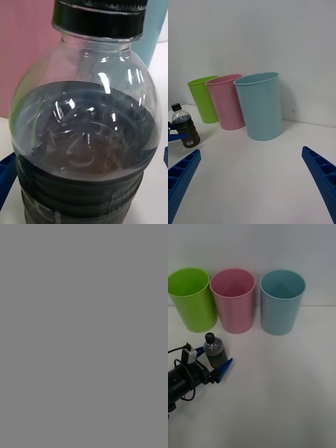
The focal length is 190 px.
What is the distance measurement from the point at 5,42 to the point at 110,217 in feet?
0.619

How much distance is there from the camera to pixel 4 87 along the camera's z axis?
0.768ft

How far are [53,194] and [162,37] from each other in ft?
2.253

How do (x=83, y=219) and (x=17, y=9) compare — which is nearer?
(x=83, y=219)

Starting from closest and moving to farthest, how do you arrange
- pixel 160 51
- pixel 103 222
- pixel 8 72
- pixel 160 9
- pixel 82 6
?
pixel 82 6 < pixel 103 222 < pixel 8 72 < pixel 160 9 < pixel 160 51

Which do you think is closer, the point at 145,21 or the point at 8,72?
the point at 8,72

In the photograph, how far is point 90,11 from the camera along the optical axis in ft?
0.231

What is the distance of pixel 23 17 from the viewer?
0.184 meters

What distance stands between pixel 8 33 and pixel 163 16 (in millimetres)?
239

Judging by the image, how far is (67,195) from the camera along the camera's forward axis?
7.7cm

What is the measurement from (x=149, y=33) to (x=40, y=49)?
186 mm

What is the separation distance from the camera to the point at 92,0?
6.8cm

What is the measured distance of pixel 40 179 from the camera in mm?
79

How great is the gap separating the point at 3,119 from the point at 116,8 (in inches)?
9.20

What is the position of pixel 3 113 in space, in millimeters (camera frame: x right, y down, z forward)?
(-108, 1, 261)

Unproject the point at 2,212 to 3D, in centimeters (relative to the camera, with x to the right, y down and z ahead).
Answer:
(-6.9, 8.5, 17.0)

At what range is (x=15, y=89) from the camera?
235 mm

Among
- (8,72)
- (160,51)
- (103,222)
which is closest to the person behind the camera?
(103,222)

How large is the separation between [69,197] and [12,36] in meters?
0.176

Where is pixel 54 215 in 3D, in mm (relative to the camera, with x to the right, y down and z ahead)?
(-13, 46, 87)

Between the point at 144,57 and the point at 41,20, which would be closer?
the point at 41,20

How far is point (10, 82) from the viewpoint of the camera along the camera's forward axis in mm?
229

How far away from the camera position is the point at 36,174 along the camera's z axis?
3.13 inches
